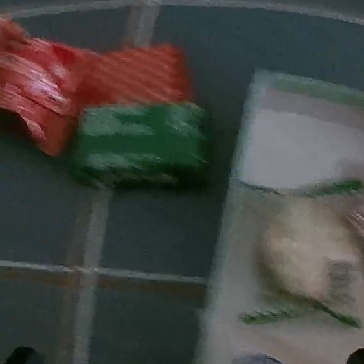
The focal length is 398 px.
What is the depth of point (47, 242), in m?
0.21
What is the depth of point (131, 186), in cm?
22.0
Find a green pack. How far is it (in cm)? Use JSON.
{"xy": [142, 145], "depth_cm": 20.3}
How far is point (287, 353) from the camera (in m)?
0.18
